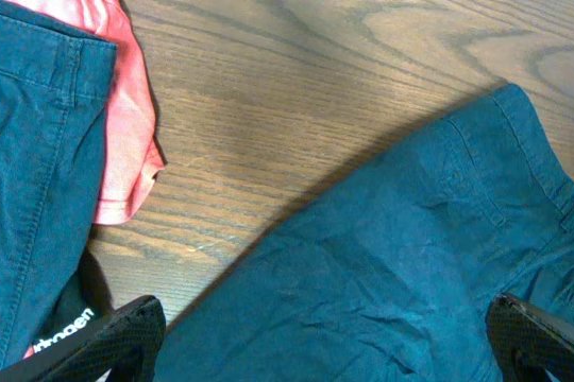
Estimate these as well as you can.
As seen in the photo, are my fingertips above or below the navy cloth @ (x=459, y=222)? below
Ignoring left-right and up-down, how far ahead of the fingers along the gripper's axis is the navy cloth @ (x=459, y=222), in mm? 214 millimeters
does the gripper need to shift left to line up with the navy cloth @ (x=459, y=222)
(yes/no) no
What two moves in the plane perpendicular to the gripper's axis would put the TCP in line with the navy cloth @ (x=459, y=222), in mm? right: 128 millimeters, then down: 100 millimeters
